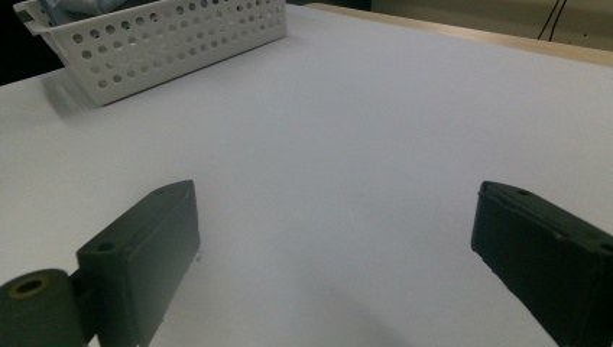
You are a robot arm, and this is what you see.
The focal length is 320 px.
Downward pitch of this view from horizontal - 41 degrees
